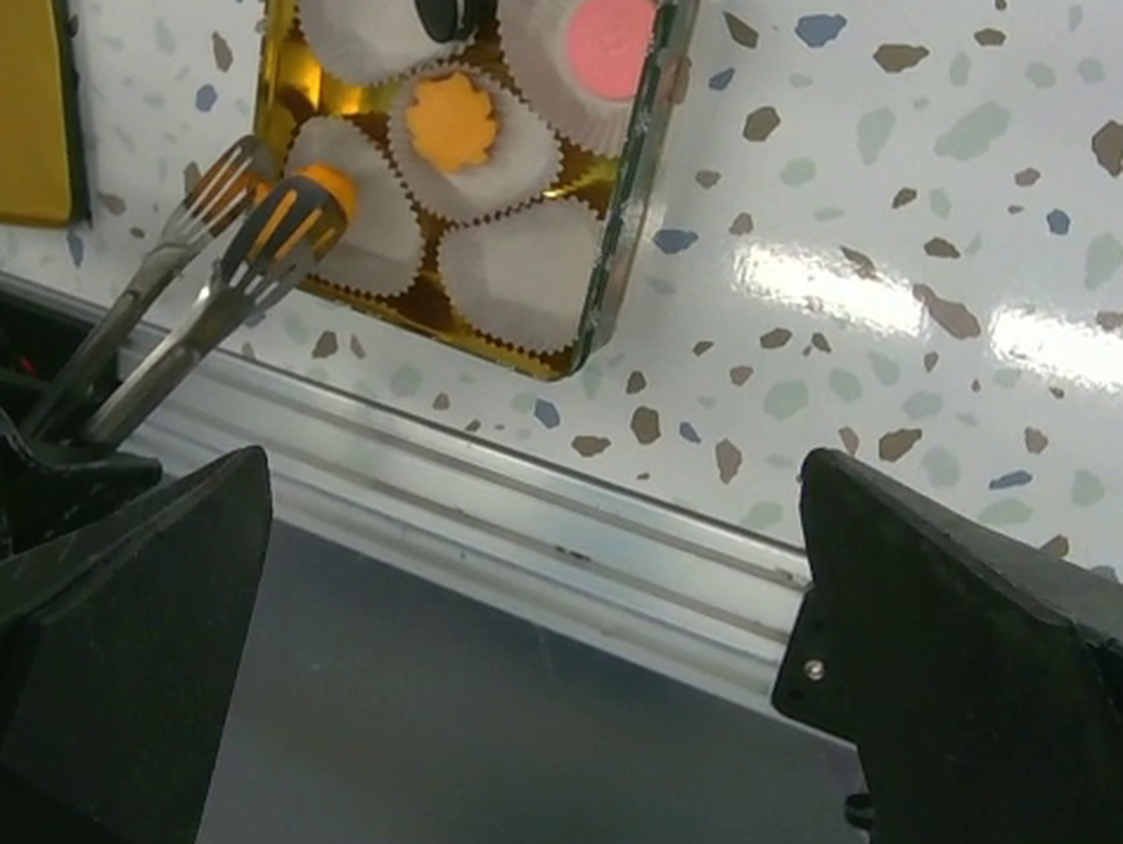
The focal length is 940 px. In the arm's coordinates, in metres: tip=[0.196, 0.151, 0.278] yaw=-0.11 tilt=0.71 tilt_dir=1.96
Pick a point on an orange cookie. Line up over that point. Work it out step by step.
Orange cookie: at (332, 188)
Going straight down, the gripper lands at: (786, 245)
Error right in the picture ≈ -0.174 m
Error up in the picture ≈ 0.023 m
Picture right, in the arm's axes = (cos(yaw), sin(yaw)) = (cos(-0.11), sin(-0.11)) = (0.994, -0.110)
Picture up, in the arm's axes = (-sin(yaw), cos(yaw)) = (0.110, 0.994)
Move = error right × picture right + error up × picture up = -0.174 × (0.994, -0.110) + 0.023 × (0.110, 0.994) = (-0.170, 0.042) m
Target = tip + move = (0.196, 0.151) + (-0.170, 0.042) = (0.026, 0.193) m
Length of the move = √((-0.170)² + 0.042²) = 0.175 m
Lined up already (within 0.02 m)? 0.175 ≥ 0.02, so no
